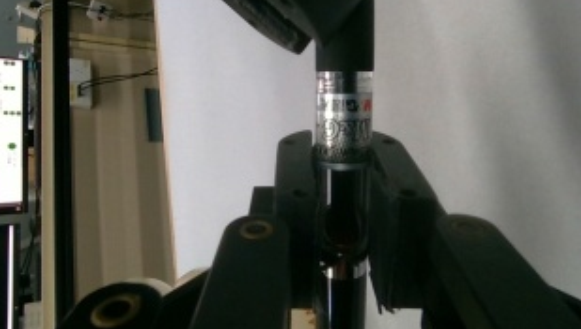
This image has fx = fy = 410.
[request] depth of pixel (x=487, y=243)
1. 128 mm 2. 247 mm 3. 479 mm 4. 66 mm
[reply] 4
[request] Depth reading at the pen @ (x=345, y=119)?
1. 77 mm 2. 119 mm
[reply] 1
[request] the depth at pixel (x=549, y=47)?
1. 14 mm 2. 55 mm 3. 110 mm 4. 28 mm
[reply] 3
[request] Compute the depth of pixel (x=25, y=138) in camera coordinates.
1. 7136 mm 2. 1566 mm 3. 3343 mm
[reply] 2
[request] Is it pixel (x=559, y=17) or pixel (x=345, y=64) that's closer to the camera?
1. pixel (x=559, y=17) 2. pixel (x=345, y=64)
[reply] 2
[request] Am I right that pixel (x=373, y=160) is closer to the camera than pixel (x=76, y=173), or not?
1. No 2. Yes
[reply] 2
